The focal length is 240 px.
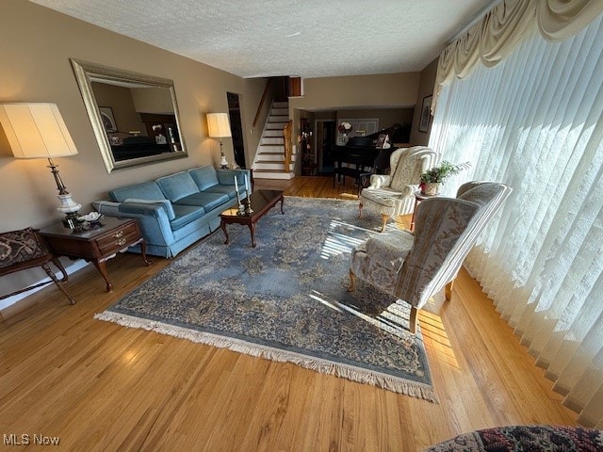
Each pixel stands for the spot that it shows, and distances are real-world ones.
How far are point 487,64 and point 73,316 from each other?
4172mm

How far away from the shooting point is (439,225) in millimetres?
1426

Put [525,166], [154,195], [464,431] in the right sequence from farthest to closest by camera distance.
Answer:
1. [154,195]
2. [525,166]
3. [464,431]

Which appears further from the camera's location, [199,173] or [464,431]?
[199,173]

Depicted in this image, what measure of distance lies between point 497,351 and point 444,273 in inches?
25.7

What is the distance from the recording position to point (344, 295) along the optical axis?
2.11 meters

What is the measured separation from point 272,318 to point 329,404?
0.72 metres

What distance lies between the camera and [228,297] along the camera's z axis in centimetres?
212

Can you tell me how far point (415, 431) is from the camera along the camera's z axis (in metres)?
1.19

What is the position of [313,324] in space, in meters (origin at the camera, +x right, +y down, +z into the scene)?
(0.09, 0.75, 1.82)

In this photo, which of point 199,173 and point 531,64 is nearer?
point 531,64

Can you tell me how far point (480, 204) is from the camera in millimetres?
1307

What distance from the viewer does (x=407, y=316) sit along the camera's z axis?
6.19 ft

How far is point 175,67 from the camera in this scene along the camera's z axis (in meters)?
3.66

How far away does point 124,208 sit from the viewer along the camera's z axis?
2.51 metres

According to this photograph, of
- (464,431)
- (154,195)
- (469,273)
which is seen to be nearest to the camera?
(464,431)

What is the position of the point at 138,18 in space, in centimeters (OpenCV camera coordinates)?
(-165, -211, 242)

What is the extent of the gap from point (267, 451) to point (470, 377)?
1.25 m

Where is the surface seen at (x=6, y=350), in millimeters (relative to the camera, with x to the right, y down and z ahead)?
(-2079, 879, 1674)

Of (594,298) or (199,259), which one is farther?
(199,259)

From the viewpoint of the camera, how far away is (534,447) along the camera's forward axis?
574mm

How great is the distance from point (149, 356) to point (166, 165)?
293 cm

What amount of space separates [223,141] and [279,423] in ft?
16.3
